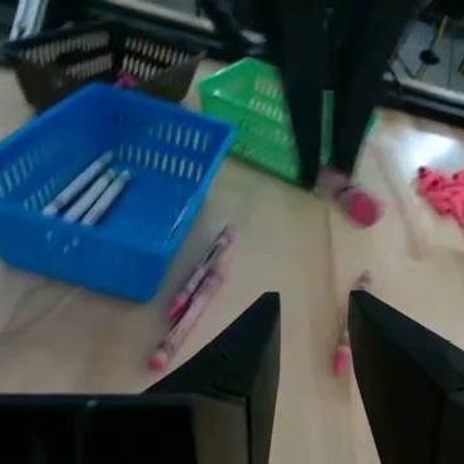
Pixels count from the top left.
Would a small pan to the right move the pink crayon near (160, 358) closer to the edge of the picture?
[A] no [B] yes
[B]

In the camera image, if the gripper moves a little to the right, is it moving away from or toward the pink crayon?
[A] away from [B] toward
[A]

